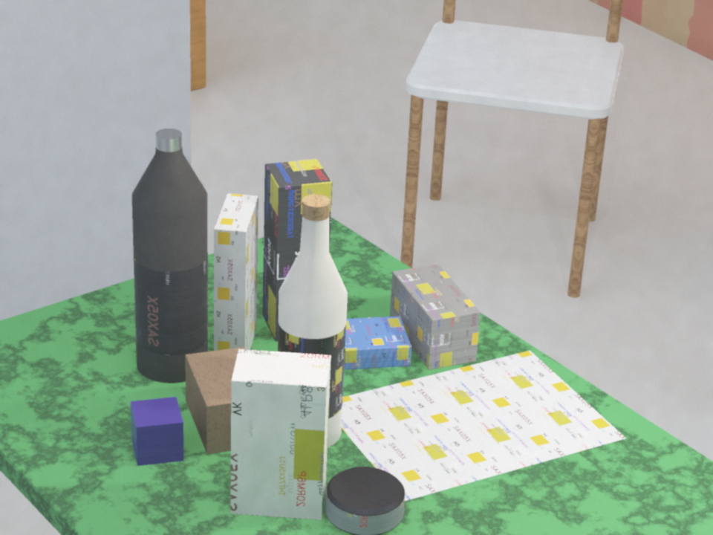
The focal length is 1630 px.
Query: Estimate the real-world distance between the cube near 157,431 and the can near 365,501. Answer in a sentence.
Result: It's about 0.8 feet.
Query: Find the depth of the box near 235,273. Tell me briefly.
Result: 6.4 feet from the camera.
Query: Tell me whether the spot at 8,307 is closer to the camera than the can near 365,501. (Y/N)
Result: N.
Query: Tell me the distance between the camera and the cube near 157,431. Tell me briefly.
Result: Looks like 5.9 feet.
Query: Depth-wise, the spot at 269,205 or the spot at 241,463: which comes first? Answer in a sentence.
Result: The spot at 241,463 sits closer.
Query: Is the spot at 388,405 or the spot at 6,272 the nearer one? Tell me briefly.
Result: Should be the spot at 388,405.
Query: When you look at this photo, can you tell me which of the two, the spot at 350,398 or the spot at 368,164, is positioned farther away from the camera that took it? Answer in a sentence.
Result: The spot at 368,164 is the more distant one.
